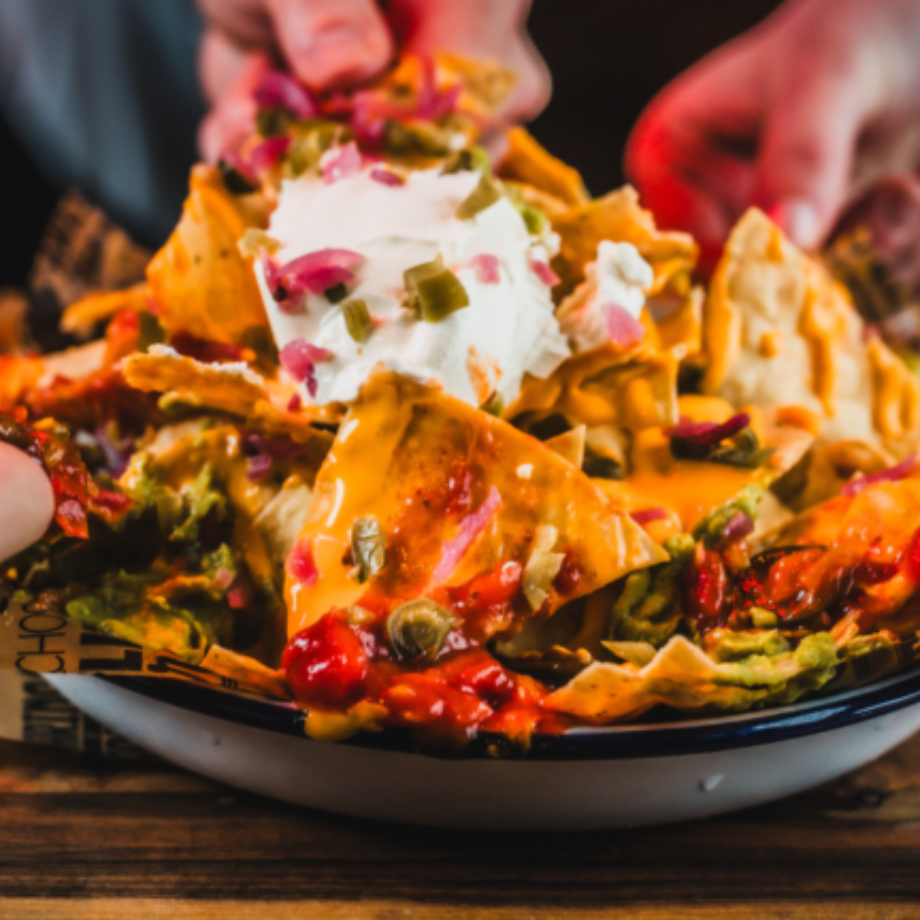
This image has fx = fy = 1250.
The white ceramic bowl at (550, 763) is how far from the camera (centimetres)? Leave out the unit.
Answer:
26.0
How far off is the plate of nachos at (497, 490) from whoever took this picture (centimetres)? Leave out the unit.
Answer:
28.5
I'd like the distance from the camera to the tortilla chip at (420, 514). Answer in centimetres. Leave out the unit.
Answer:
28.5
need width of the sour cream with onion topping at (378, 282)
Answer in centimetres. Leave out the unit.
Answer:
8.0
